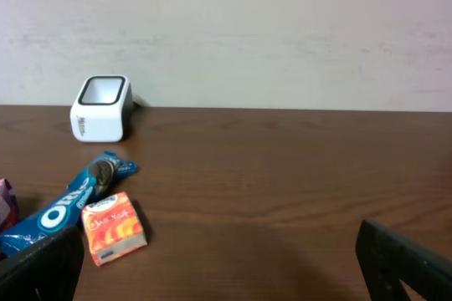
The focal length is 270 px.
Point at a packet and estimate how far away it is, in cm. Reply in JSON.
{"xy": [106, 170], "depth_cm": 35.5}
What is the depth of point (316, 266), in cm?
26.9
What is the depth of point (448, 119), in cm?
56.1
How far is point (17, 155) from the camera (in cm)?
44.3
